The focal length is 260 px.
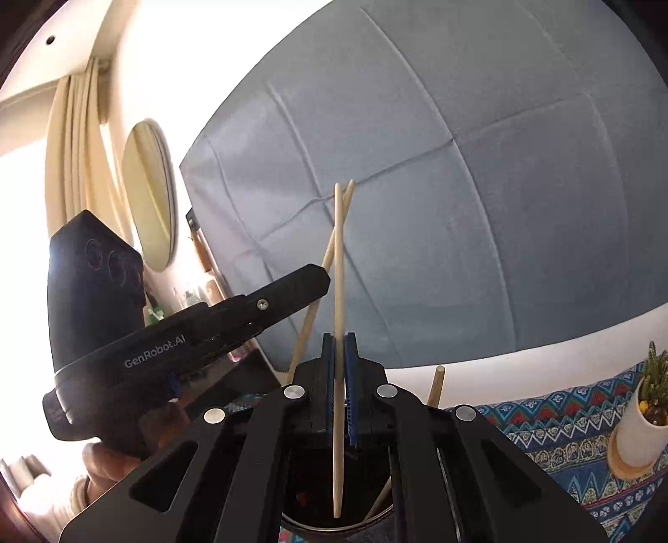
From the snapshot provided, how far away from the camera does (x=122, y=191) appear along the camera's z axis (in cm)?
87.7

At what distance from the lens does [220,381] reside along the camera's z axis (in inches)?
21.67

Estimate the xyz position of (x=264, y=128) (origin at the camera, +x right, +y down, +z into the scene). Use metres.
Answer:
(-0.118, -0.257, 0.376)

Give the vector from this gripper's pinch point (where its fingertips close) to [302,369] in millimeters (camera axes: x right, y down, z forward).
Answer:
(-13, -2, -36)

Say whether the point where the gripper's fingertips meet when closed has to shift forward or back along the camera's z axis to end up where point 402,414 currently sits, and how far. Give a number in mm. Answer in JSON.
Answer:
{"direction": "back", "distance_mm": 63}

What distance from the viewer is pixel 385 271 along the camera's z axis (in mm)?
363

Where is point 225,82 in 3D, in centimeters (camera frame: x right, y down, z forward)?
(-22.1, -40.0, 37.8)

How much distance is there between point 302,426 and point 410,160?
0.31 meters

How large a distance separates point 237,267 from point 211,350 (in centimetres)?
50.5

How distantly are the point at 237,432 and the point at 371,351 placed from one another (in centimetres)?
39.6

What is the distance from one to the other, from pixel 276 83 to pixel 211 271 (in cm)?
47.4

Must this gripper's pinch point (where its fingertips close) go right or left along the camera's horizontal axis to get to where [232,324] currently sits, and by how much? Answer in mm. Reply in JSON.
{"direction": "left", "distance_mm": 42}

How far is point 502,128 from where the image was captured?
0.21 meters

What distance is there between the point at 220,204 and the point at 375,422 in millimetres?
553

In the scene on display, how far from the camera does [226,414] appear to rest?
0.07 m

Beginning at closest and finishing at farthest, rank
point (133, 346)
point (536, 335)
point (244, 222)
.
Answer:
point (133, 346), point (536, 335), point (244, 222)

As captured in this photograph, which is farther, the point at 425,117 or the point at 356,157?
the point at 356,157

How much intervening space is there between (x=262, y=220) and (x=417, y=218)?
0.28m

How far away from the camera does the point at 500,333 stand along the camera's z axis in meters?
0.30

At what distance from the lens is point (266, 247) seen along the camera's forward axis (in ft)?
1.57

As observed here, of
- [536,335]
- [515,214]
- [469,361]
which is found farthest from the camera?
[469,361]

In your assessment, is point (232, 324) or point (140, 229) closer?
point (232, 324)

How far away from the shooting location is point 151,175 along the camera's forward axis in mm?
639

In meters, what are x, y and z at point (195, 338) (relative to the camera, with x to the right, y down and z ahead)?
(-0.049, 0.022, 0.081)

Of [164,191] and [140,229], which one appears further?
[140,229]

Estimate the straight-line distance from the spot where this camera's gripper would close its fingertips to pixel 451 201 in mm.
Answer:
242

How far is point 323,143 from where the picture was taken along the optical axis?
33.5 centimetres
